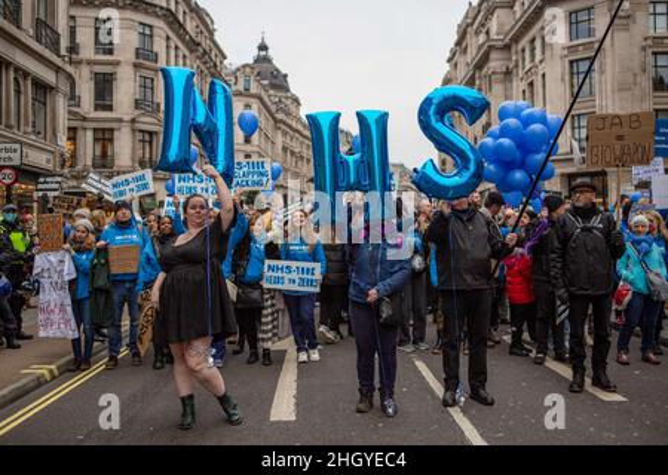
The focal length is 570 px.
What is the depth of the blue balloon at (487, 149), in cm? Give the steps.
Edge pixels: (486, 137), (486, 160)
True span: about 37.3 cm
Apparent span = 160 - 137 = 23 px
Depth = focal length * true span / apparent span = 570 * 37.3 / 23 = 924.4 cm
